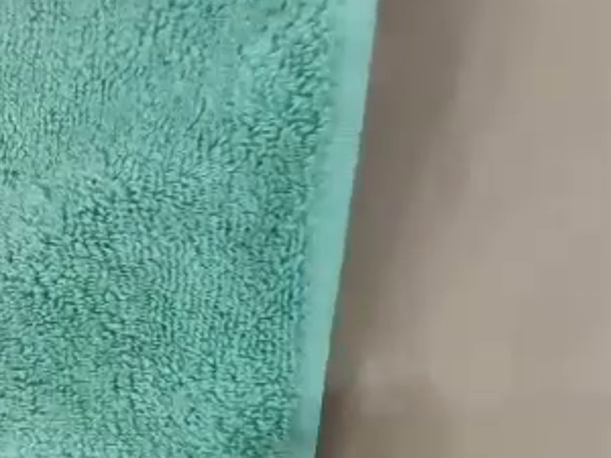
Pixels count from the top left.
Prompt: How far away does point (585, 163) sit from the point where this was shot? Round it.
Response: ~16 cm

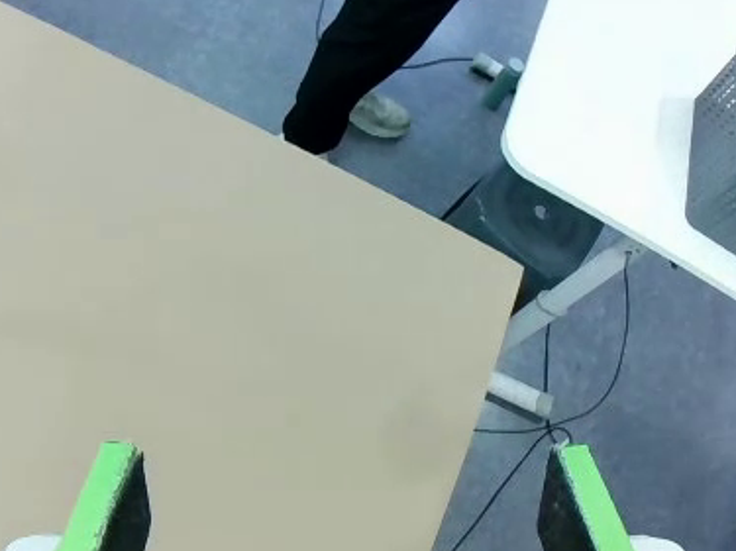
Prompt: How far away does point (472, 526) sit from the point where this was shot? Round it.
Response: ~159 cm

